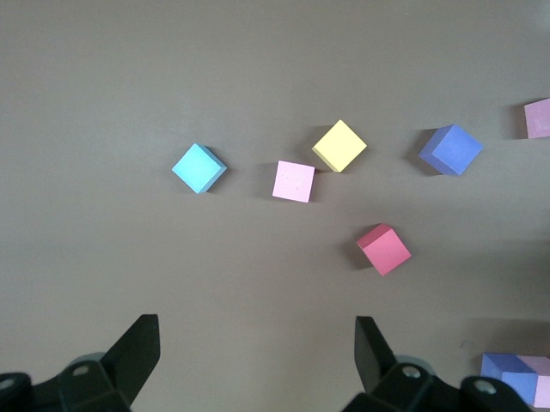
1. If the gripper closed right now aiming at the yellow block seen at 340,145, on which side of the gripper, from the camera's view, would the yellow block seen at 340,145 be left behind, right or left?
Right
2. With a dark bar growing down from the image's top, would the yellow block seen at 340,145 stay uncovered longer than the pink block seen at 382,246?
No
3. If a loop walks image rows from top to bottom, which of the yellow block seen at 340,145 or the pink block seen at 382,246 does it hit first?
The yellow block
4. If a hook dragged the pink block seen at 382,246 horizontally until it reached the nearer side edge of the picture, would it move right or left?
Right
